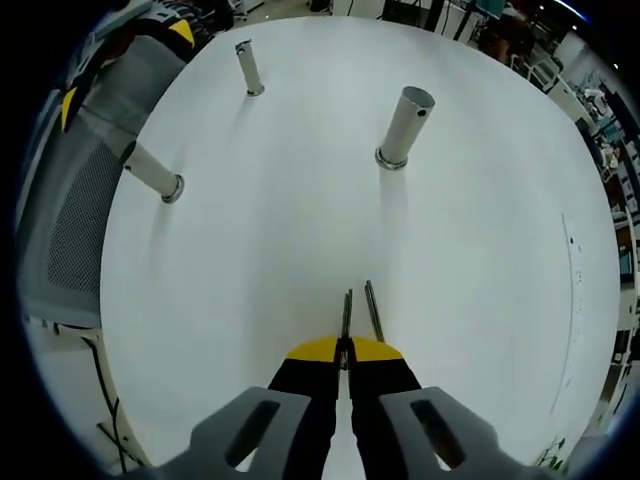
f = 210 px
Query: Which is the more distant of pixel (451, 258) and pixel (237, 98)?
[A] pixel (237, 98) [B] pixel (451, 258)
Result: A
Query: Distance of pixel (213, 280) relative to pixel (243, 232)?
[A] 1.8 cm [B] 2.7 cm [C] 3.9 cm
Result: C
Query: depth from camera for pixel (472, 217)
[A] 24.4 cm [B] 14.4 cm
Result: B
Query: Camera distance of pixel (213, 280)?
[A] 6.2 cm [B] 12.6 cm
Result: B
